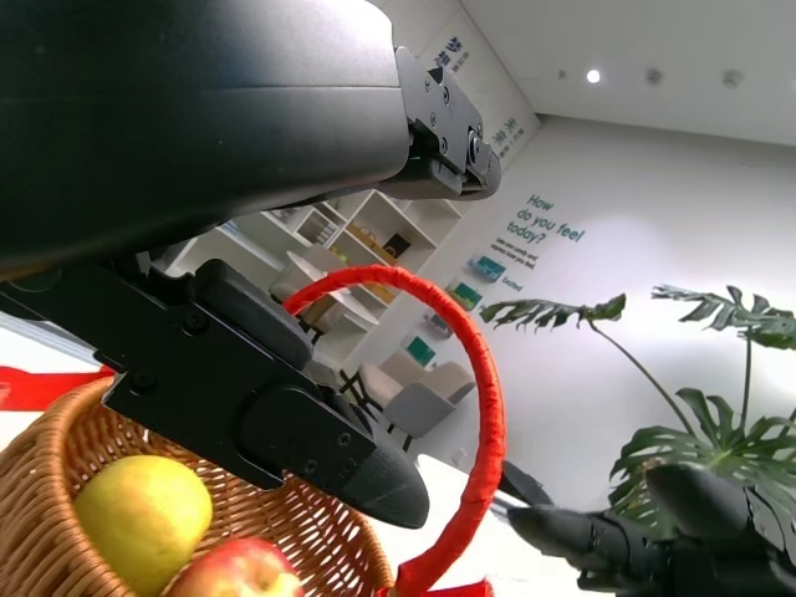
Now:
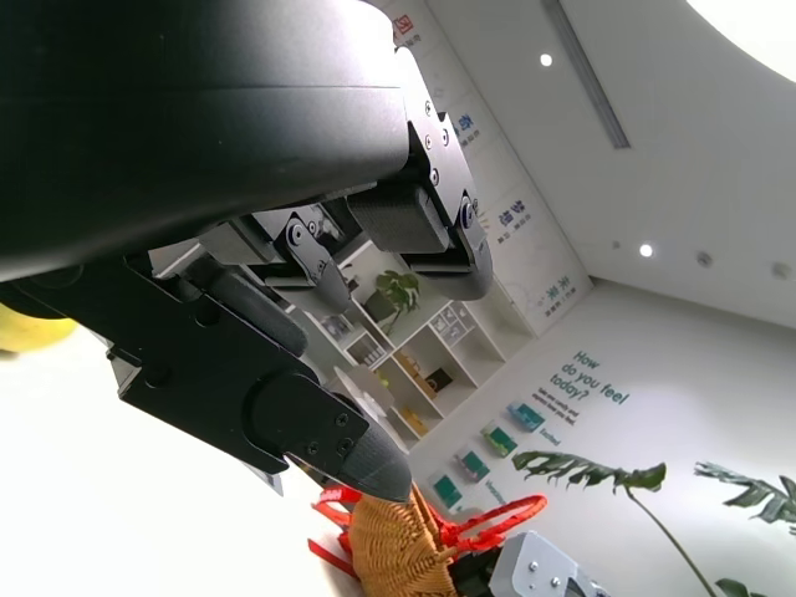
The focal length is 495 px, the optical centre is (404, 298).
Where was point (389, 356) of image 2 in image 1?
[343, 230]
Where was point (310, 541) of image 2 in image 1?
hidden
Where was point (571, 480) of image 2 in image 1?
[538, 324]
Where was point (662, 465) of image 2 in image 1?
[622, 296]
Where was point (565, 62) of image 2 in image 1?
out of view
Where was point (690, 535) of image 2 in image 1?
[650, 354]
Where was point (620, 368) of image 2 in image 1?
[573, 206]
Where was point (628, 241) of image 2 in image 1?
[575, 69]
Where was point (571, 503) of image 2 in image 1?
[538, 341]
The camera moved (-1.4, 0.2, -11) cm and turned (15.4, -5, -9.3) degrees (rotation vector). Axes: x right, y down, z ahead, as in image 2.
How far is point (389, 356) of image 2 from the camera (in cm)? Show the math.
Match in image 1: (343, 230)
Lens distortion: small
Corrected for the turn = (343, 230) rotated by (-15.4, 5, 9.3) degrees = (388, 358)
Shift in y = 358 - 356 = 2 px, too small to triangulate
Depth ≈ 419.3 cm
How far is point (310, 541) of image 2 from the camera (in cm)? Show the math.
Match in image 1: hidden, so can't triangulate
Depth ≈ 53.5 cm
